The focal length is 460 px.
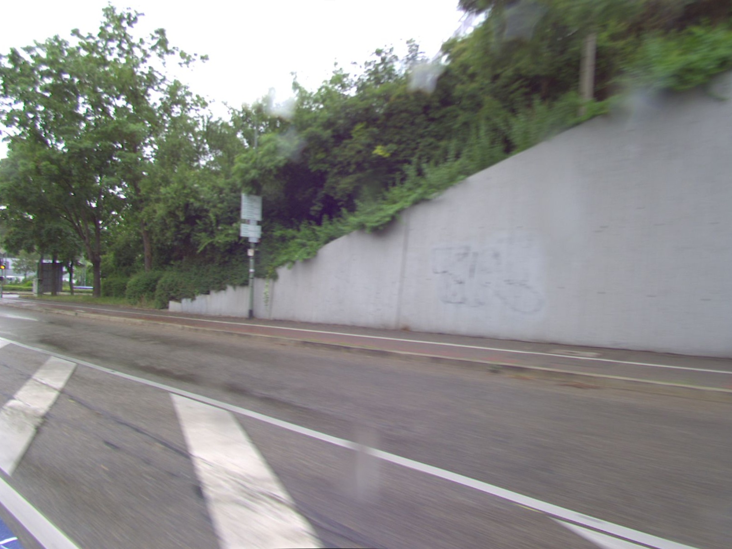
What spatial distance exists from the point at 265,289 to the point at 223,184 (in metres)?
4.35

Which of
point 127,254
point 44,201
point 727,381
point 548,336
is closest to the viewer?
point 727,381

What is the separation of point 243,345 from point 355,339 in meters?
2.60

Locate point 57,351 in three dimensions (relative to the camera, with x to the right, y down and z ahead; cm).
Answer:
(-671, 163, 950)

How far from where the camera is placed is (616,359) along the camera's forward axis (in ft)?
26.0

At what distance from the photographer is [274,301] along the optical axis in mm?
14556

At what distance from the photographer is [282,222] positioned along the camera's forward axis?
1673 cm

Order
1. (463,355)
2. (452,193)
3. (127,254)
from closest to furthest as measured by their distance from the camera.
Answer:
(463,355), (452,193), (127,254)

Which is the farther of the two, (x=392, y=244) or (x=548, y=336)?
(x=392, y=244)

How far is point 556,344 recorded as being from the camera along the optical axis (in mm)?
9171

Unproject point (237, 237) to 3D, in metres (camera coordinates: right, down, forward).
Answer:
(-4.40, -1.22, 15.27)

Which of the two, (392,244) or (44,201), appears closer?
(392,244)

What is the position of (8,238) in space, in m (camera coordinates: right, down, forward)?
(-24.85, -2.44, 30.03)

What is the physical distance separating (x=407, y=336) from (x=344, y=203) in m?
5.07

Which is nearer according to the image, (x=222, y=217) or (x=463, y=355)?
(x=463, y=355)

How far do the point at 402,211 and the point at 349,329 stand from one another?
3.39m

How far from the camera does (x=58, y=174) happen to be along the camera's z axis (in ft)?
71.9

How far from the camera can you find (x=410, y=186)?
1383cm

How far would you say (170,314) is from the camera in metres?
18.5

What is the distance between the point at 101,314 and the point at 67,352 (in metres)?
10.9

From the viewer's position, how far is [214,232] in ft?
51.6

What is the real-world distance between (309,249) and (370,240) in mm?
2605

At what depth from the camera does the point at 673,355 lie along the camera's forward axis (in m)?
8.00
